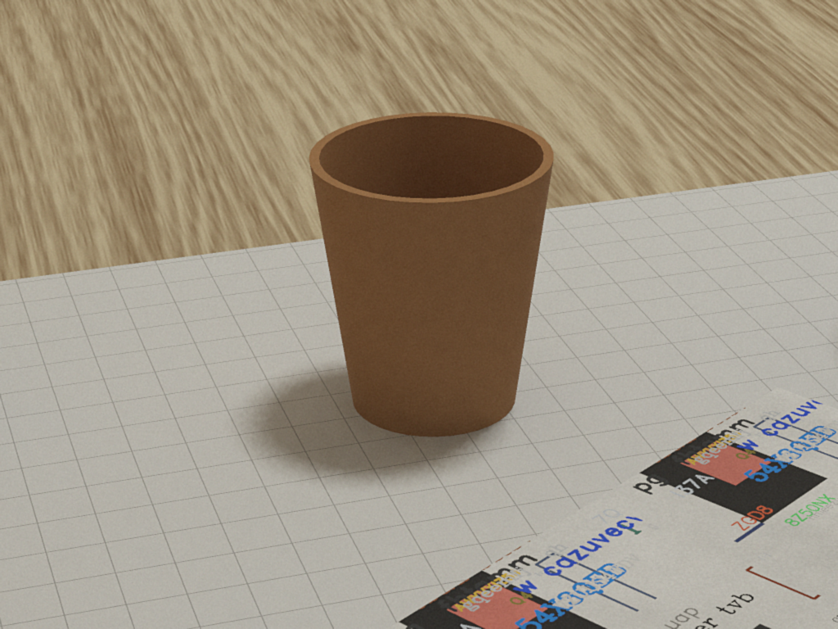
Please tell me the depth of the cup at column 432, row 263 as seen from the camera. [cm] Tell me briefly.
It's roughly 63.7 centimeters from the lens.
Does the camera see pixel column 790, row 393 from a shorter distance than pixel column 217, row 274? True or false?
True
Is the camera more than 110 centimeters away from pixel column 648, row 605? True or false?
False
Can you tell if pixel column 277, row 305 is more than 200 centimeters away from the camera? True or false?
False
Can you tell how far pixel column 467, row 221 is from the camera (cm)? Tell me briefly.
Approximately 63.1 centimeters.
